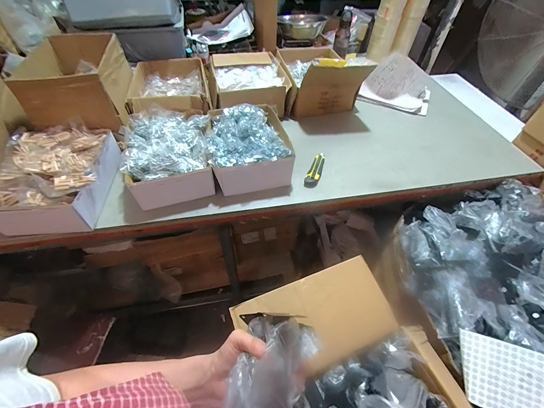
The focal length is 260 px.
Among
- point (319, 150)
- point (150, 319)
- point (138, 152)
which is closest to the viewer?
point (138, 152)

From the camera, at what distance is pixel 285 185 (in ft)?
2.52

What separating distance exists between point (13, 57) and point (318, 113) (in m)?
1.07

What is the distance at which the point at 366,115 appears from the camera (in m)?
1.03

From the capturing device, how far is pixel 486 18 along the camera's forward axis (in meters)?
1.38

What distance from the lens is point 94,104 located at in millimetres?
774

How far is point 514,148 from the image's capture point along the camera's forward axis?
34.16 inches

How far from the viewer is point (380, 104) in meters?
1.09

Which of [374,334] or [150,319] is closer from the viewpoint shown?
[374,334]

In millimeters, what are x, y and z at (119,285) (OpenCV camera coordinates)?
(-663, 353, 1127)

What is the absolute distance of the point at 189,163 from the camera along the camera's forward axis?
698 mm

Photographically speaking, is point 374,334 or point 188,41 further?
point 188,41

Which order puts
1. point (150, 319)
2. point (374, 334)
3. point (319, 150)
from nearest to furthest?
1. point (374, 334)
2. point (319, 150)
3. point (150, 319)

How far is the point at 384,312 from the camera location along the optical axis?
19.46 inches

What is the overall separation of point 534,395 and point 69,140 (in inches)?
46.16

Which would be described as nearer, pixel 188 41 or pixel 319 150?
pixel 319 150

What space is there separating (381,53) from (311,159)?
885 mm

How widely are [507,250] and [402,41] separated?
112.6 cm

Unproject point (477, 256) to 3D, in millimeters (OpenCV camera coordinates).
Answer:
(517, 133, 649)

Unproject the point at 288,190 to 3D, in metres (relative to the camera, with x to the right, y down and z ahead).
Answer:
(0.048, -0.039, 0.761)

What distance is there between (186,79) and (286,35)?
465 mm

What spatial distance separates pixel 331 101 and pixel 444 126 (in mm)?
440

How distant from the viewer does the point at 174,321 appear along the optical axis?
1215mm
